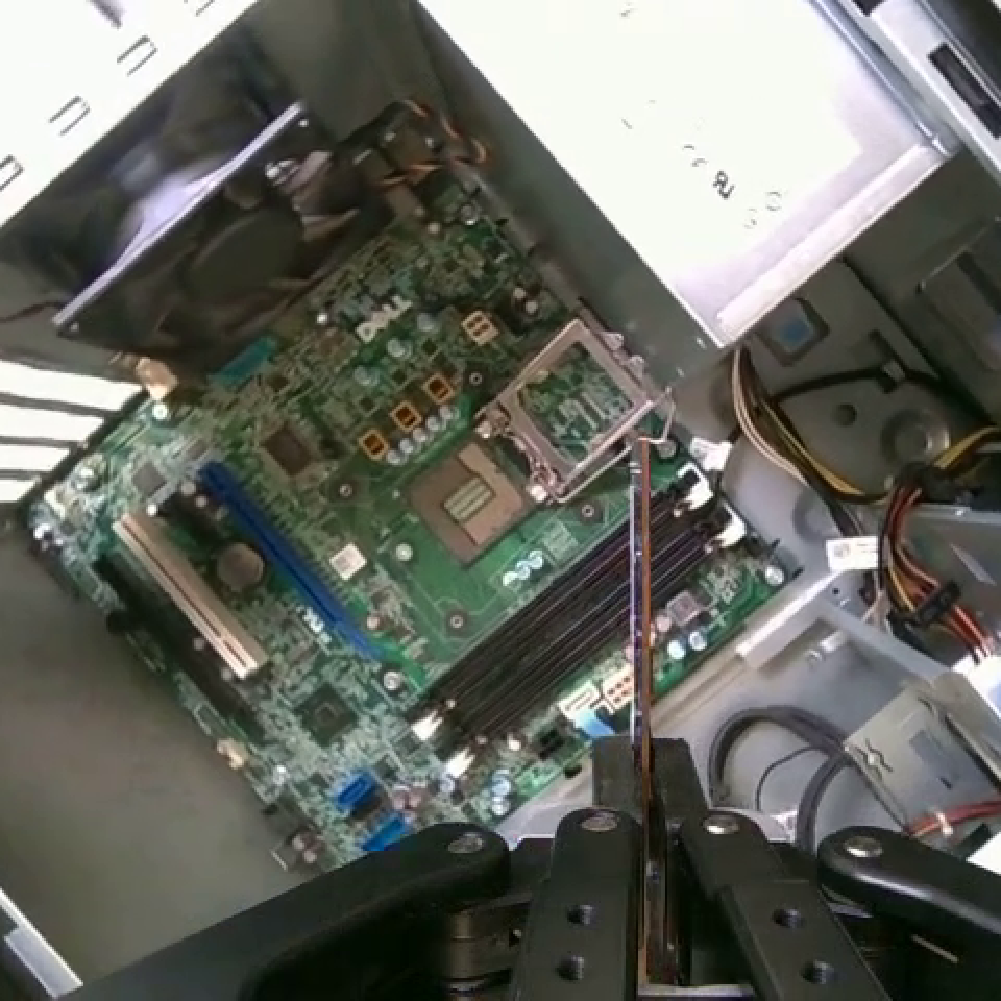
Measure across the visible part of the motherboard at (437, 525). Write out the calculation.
True size ≈ 24.8 cm
Opposite edges: (194, 716), (637, 369)
Size in the image = √((637 − 194)² + (716 − 369)²) = 563 px
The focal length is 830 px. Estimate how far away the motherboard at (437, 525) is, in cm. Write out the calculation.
Distance from the camera = focal length × true size / size in the image = 830 × 24.8 / 563 = 36.6 cm
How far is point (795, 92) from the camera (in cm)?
21.1
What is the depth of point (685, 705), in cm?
37.7
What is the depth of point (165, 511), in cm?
35.7
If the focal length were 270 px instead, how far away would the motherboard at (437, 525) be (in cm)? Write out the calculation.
Distance from the camera = focal length × true size / size in the image = 270 × 24.8 / 563 = 11.9 cm
